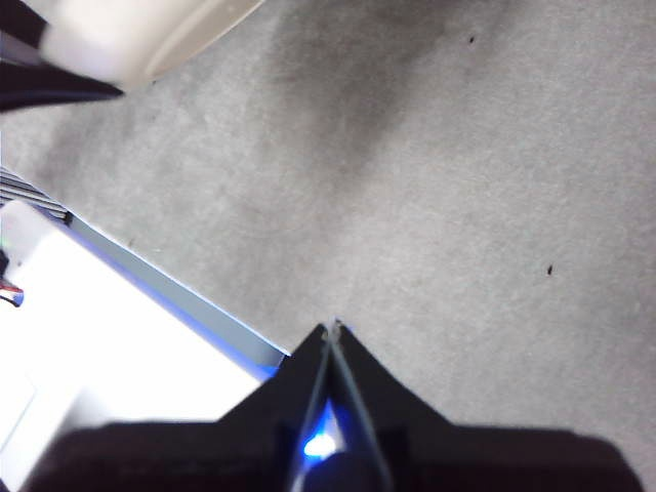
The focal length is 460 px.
Which way, and how far, should the hand shift sideways to be centered on the plate at column 144, row 31?
Answer: 8.0cm to the left
Along the gripper's pointing direction, would the plate at column 144, row 31 lie beyond a 13cm advance? Return a boolean.
Answer: false
